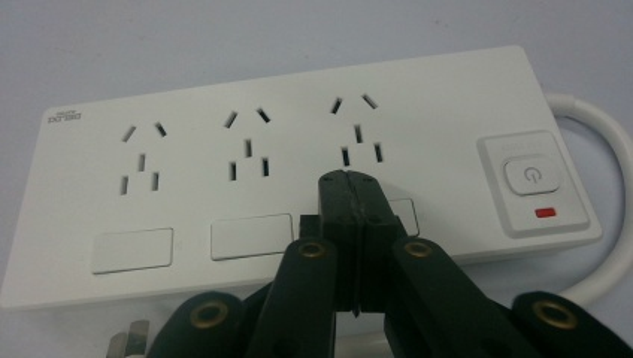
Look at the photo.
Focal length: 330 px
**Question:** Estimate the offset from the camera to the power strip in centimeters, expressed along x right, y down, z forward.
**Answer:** (-5.6, -0.1, 12.8)

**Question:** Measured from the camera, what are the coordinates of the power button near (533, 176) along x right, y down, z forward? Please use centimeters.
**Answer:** (7.8, -0.1, 11.5)

